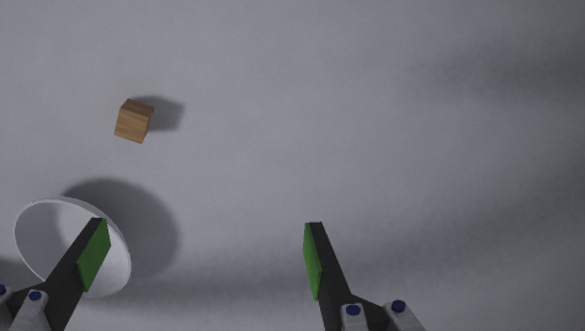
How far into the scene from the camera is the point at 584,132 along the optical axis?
0.410 meters

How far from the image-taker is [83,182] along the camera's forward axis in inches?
13.63

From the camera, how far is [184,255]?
15.96 inches

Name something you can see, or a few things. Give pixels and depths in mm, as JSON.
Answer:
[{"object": "bowl", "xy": [57, 233], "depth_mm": 367}, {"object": "block", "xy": [133, 121], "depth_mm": 296}]

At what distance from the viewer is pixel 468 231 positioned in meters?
0.450

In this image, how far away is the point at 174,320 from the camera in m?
0.460

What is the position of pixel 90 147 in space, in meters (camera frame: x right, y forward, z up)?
(-0.195, 0.329, 0.015)

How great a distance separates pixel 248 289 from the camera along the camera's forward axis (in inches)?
17.44

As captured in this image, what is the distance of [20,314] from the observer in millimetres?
88

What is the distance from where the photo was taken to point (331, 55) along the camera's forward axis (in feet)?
1.051
